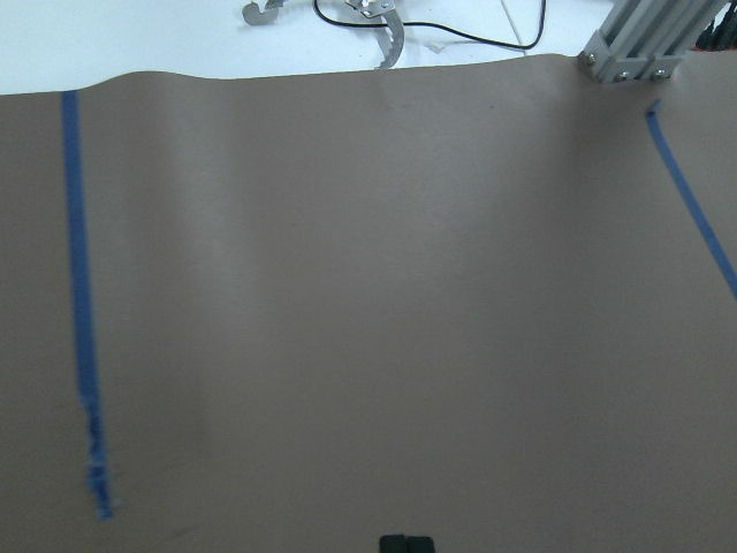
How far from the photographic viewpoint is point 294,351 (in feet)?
0.963

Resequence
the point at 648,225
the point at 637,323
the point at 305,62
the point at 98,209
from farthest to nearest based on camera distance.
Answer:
1. the point at 305,62
2. the point at 648,225
3. the point at 637,323
4. the point at 98,209

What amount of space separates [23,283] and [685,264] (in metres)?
0.401

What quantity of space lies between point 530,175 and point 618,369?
0.454 ft

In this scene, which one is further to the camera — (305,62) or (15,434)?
(305,62)

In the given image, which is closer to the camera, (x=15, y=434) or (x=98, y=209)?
(x=15, y=434)

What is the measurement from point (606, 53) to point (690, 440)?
26.8cm

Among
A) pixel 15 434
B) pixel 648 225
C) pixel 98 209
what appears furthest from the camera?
pixel 648 225

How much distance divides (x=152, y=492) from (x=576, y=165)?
33.0 cm

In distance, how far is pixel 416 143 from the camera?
1.189 feet

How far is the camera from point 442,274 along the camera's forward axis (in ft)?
1.068

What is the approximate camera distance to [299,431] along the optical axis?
277mm

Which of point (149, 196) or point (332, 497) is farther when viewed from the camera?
point (149, 196)

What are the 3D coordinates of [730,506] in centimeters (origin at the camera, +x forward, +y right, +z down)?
(29.4, 20.0, 12.5)

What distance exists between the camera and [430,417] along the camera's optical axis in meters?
0.290

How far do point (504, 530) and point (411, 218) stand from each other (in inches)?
7.24

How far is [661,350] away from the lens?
1.071 feet

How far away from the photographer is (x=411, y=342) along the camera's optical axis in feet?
1.002

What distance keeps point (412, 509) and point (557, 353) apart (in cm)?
12.4

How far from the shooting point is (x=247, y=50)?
506 mm

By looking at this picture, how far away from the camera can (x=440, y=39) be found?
0.547 m

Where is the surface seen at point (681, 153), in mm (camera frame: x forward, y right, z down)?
(394, 230, -93)

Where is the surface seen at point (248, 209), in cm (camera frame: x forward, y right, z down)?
(32.4, -7.3, -4.3)
